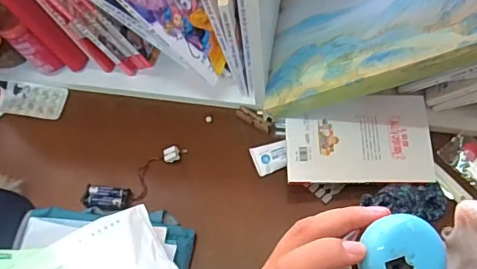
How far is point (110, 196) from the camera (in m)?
0.66
